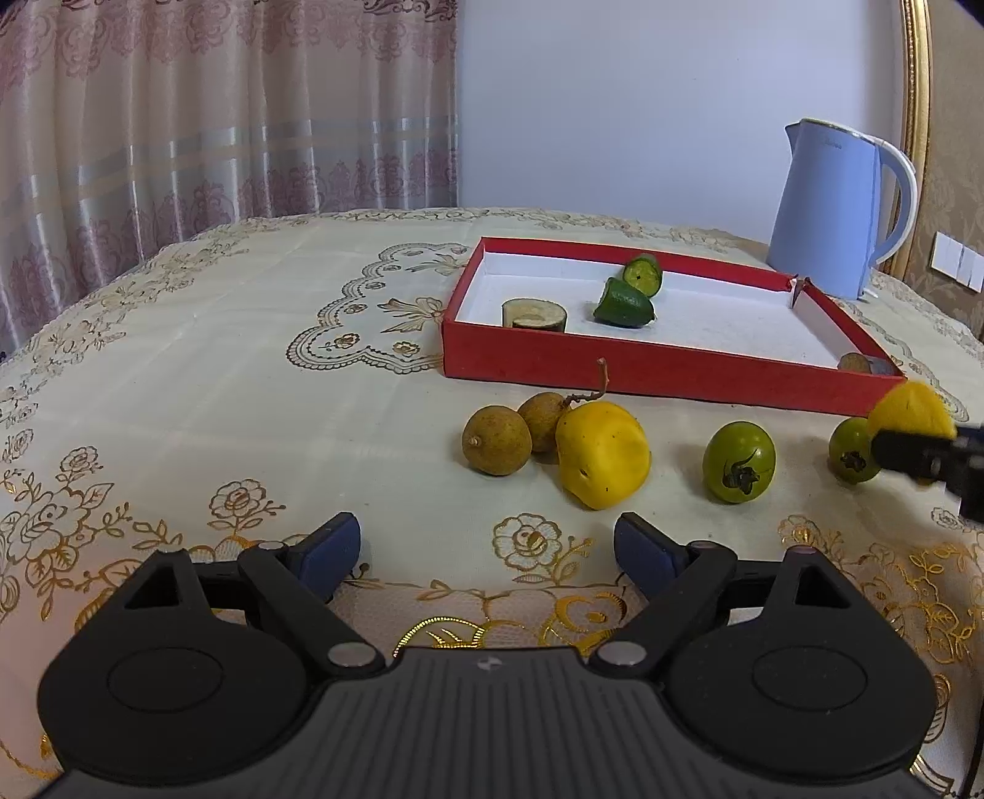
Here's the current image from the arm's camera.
To pick up the speckled yellow-brown round fruit seen at 497,445, how wide is it across? Tell me briefly.
Answer:
Roughly 28 mm.
Depth estimate for the speckled yellow-brown round fruit seen at 497,445, please. Tell me briefly.
Answer:
The speckled yellow-brown round fruit seen at 497,445 sits about 178 mm away.
Given the yellow fruit seen at 603,447 and the red tray seen at 784,348, return the one closer to the camera. Tell me briefly.
Answer:
the yellow fruit
